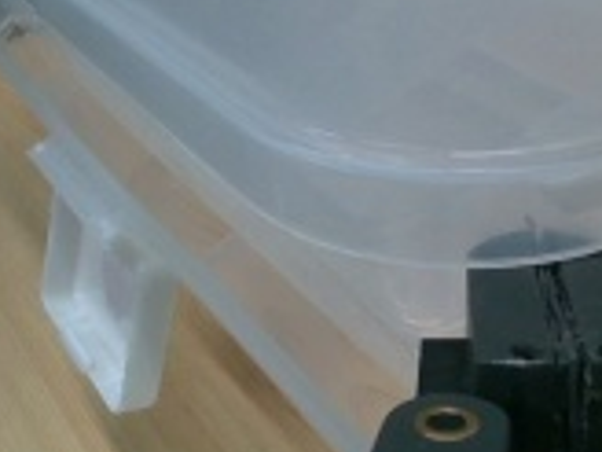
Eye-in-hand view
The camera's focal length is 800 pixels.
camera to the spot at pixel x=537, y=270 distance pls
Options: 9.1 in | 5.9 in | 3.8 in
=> 3.8 in
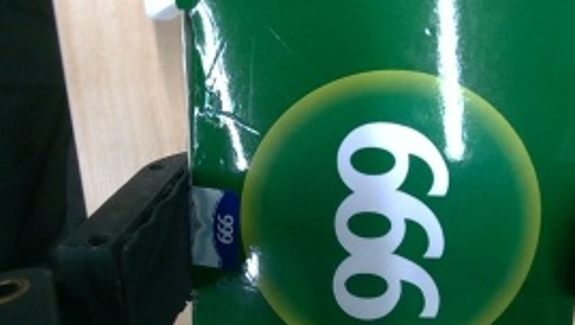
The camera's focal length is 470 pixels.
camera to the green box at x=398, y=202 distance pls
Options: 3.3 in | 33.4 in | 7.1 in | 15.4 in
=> 3.3 in
